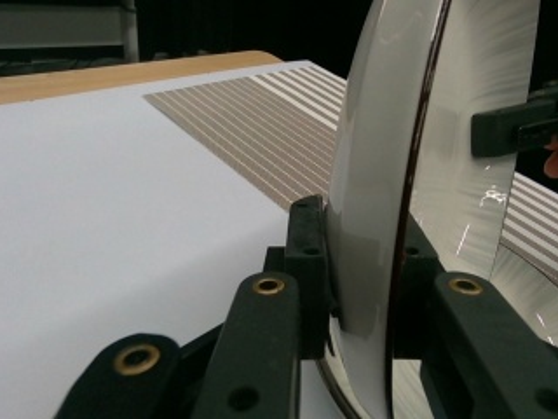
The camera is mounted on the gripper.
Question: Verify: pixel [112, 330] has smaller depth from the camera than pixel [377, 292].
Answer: no

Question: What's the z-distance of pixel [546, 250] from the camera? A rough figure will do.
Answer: 34 centimetres

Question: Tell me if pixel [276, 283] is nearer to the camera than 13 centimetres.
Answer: yes

